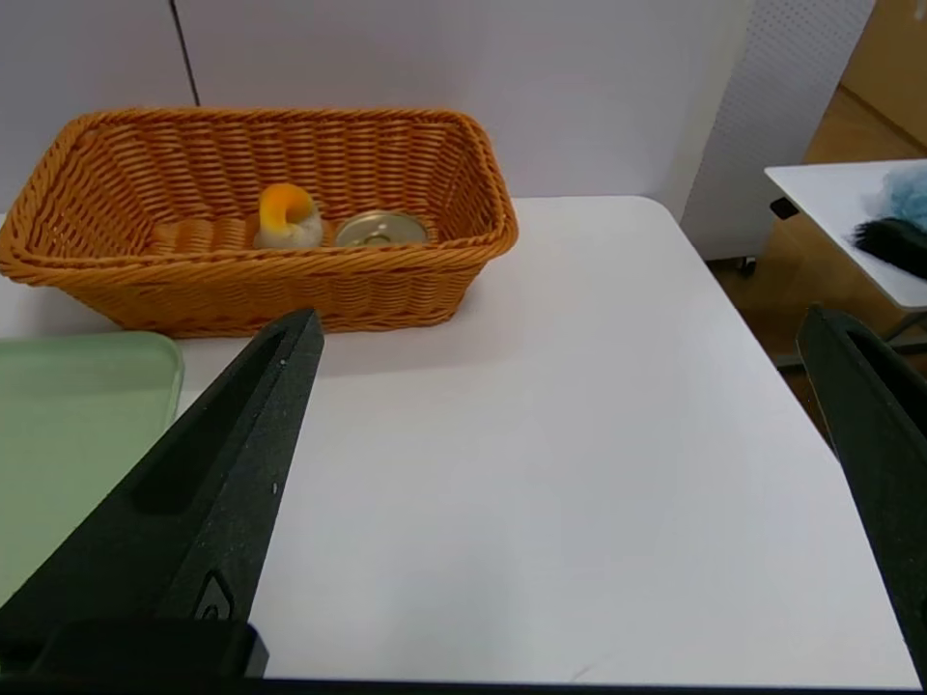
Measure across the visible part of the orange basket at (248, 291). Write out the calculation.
Real size ≈ 29.4 cm
Opposite edges: (3, 222), (517, 222)
Size in the image = 517 - 3 = 514 px
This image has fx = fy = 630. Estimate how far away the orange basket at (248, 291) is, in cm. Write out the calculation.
Distance = focal length * real size / size in the image = 630 * 29.4 / 514 = 36.0 cm
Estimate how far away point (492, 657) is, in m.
0.290
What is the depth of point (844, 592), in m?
0.331
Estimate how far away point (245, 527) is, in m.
0.089
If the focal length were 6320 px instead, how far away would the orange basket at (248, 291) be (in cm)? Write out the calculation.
Distance = focal length * real size / size in the image = 6320 * 29.4 / 514 = 361.5 cm
